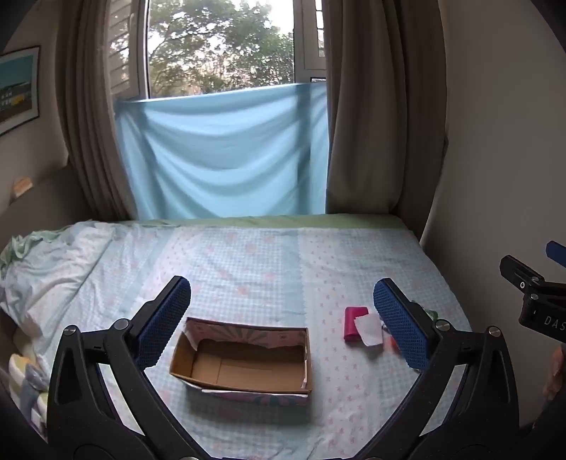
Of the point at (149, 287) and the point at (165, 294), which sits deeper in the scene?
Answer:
point at (149, 287)
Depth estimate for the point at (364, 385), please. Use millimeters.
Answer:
393
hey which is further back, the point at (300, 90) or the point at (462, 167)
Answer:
point at (300, 90)
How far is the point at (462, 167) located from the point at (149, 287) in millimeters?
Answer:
1349
